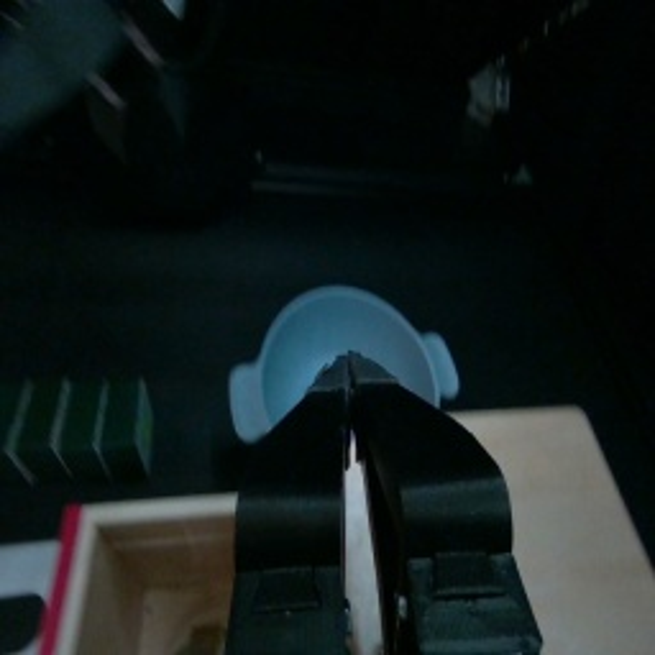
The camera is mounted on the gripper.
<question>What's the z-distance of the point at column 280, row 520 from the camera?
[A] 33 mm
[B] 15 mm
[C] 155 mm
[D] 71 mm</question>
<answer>[D]</answer>
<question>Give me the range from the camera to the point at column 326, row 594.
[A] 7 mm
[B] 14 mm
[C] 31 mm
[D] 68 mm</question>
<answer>[D]</answer>
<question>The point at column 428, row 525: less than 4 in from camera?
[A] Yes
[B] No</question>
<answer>[A]</answer>
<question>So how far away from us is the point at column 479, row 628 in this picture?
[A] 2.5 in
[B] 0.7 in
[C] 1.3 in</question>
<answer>[A]</answer>
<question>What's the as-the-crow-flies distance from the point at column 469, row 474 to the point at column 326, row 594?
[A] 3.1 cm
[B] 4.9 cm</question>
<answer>[A]</answer>
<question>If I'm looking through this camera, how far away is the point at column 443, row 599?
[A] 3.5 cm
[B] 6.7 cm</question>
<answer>[B]</answer>
